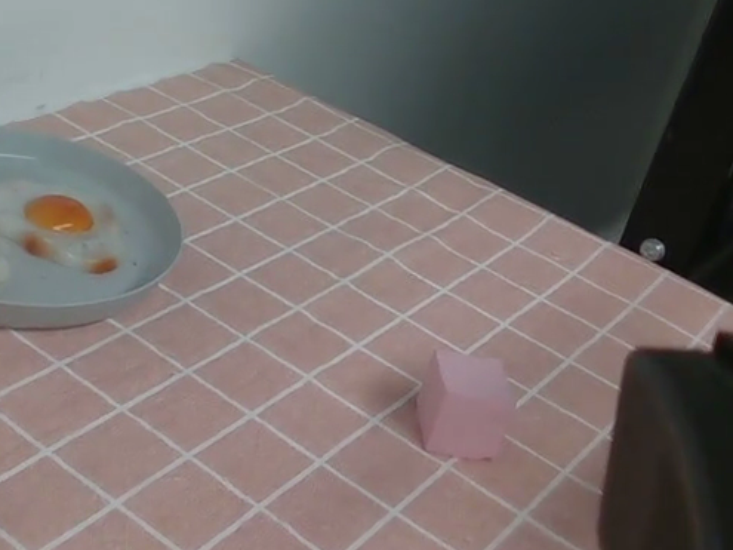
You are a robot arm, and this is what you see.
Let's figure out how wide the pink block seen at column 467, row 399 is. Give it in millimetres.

45 millimetres

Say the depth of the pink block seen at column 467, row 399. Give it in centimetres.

65.1 centimetres

